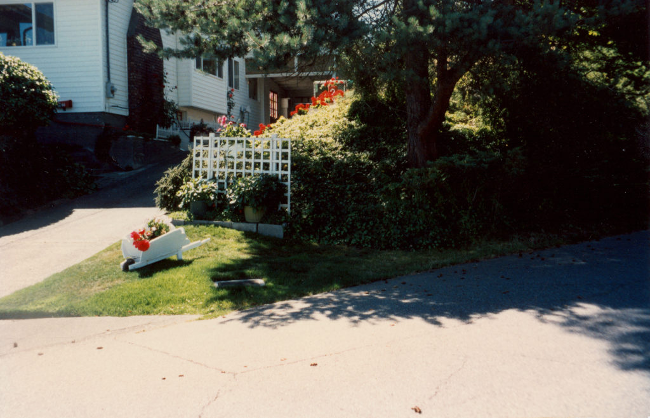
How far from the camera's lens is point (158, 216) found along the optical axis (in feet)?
32.0

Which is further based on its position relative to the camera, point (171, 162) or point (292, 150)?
point (171, 162)

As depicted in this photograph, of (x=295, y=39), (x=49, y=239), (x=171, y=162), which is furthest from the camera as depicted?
(x=171, y=162)

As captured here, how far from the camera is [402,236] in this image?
27.9 ft

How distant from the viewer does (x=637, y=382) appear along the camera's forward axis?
334 centimetres

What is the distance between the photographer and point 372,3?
9.09 m

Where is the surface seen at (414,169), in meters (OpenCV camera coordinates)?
(1.58, -0.69, 8.77)

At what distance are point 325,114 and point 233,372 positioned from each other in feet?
32.9

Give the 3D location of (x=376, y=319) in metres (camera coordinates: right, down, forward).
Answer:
(0.52, 1.12, 4.98)

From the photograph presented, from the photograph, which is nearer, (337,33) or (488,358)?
(488,358)

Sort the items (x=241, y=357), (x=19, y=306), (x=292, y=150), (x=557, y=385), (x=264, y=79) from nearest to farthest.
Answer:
(x=557, y=385) → (x=241, y=357) → (x=19, y=306) → (x=292, y=150) → (x=264, y=79)

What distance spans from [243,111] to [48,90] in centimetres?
1243

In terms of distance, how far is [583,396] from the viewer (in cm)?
318

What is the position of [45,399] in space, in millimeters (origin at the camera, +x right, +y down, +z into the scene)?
(-1951, 1331, 3441)

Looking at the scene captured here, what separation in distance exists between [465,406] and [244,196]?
264 inches

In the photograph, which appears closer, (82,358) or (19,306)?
(82,358)

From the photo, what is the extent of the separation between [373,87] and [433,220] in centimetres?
418

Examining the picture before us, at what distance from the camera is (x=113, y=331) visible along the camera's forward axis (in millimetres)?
5047

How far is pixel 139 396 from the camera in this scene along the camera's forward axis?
3.46 m

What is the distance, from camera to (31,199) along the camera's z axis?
35.6ft

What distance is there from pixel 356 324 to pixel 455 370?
1.37 m

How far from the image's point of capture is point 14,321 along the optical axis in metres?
5.55

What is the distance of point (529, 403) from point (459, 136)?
855 cm
